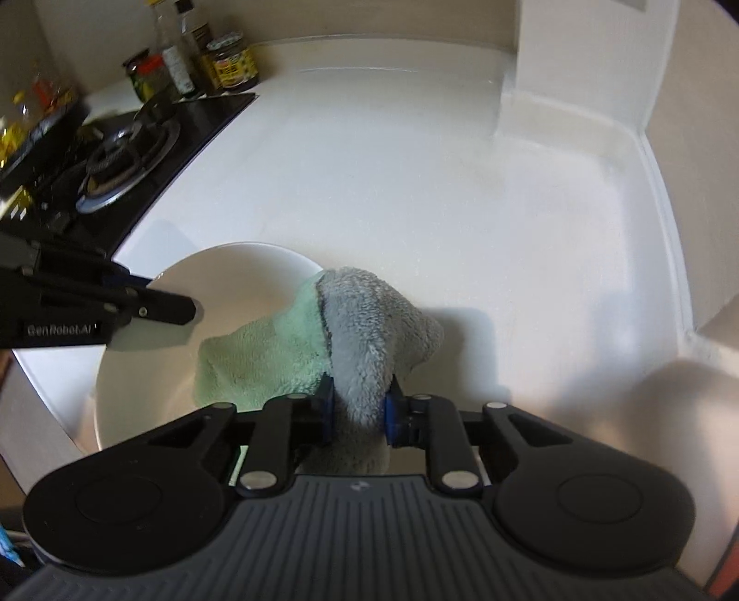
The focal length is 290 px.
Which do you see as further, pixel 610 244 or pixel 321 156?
pixel 321 156

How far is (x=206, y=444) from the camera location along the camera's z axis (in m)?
0.061

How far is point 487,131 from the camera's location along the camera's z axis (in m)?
0.278

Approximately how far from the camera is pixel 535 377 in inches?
6.02

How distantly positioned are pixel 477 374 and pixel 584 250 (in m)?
0.147

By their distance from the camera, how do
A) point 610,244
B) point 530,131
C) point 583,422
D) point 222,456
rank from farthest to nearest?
point 530,131 → point 610,244 → point 583,422 → point 222,456

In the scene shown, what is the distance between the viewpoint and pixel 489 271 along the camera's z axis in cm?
19.2

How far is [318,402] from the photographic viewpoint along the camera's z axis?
9.6 cm

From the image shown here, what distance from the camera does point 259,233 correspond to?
9.39 inches

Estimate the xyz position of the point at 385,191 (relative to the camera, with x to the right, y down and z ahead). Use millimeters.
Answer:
(20, -103, 243)

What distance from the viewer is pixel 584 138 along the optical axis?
9.55 inches

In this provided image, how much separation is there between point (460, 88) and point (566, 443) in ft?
1.571

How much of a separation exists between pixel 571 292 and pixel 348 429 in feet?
0.595

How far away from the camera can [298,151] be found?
0.970ft

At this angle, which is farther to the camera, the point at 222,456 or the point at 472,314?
the point at 472,314

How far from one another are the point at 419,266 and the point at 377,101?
0.294m

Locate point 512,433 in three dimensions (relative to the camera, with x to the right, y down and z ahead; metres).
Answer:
(0.042, 0.035, 0.069)

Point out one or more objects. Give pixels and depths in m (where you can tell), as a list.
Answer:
- bowl (222, 268)
- cloth (370, 333): 0.118 m
- black gas stove (116, 153)
